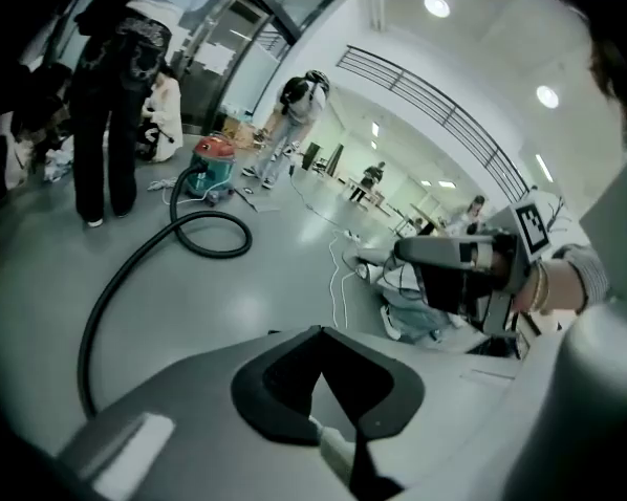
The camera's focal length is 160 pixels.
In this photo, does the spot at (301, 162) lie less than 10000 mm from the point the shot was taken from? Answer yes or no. Yes
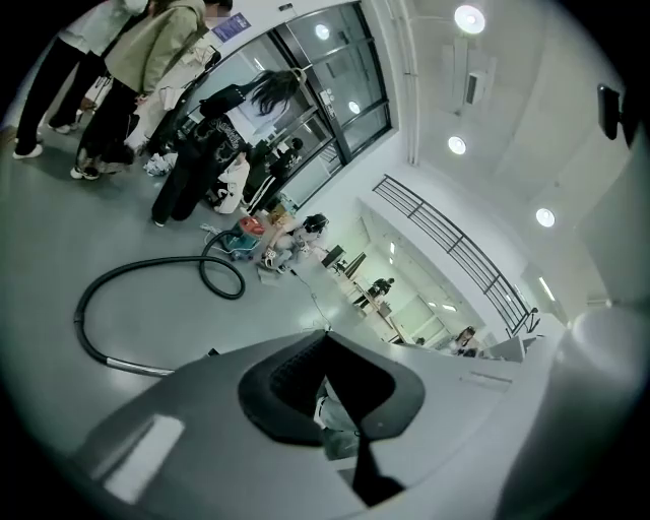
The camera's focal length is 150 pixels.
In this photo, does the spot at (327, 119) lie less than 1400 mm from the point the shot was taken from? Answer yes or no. No
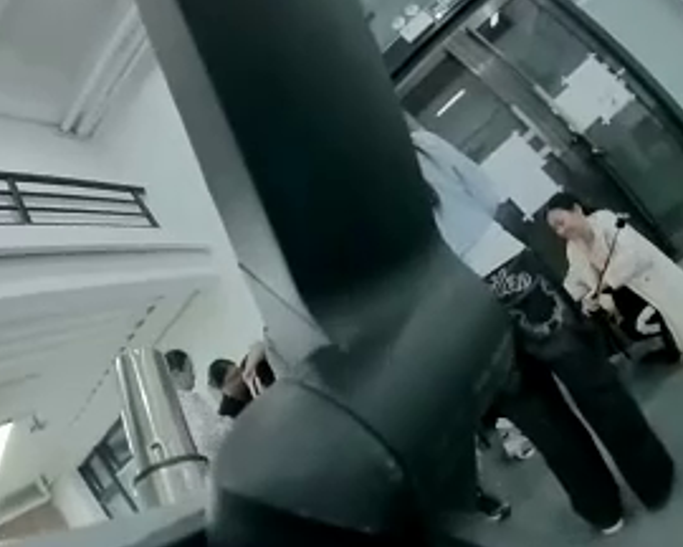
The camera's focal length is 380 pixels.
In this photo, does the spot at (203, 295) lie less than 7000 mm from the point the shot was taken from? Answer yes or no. Yes
